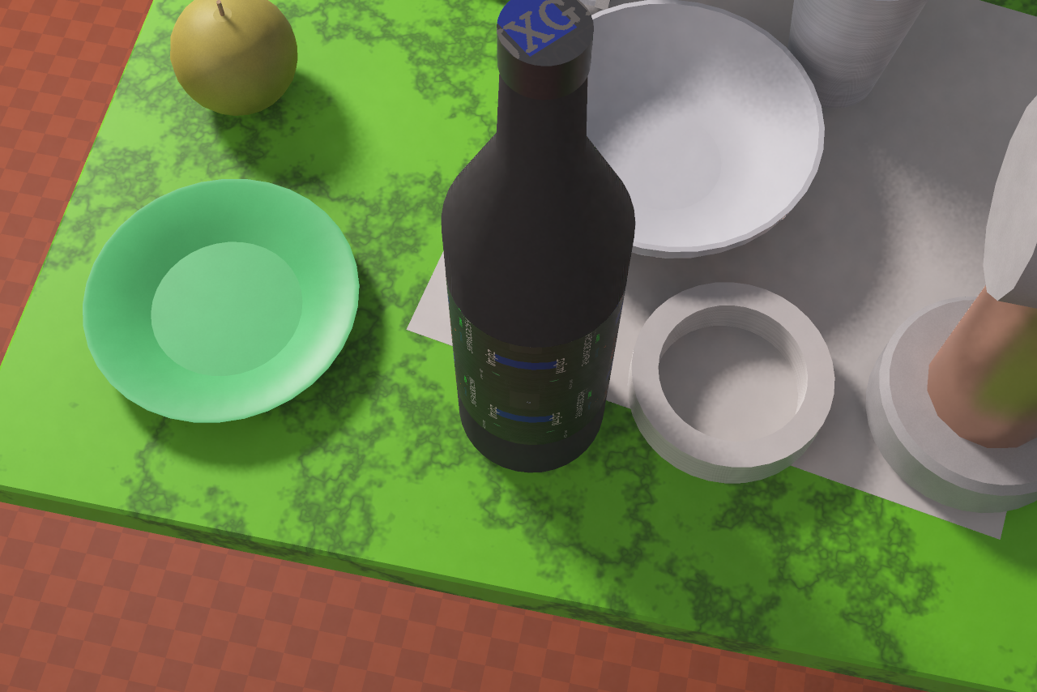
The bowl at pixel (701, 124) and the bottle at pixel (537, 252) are 30.5 centimeters apart.
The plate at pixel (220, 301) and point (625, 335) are 21.9 centimeters apart.
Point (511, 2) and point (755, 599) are 34.3 centimeters apart.
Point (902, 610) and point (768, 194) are 23.4 centimeters apart.
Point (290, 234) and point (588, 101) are 18.8 centimeters apart.
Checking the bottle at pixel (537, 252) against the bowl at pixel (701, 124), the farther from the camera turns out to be the bowl.
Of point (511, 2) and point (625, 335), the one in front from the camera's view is point (511, 2).
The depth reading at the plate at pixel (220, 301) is 68.3 centimeters.
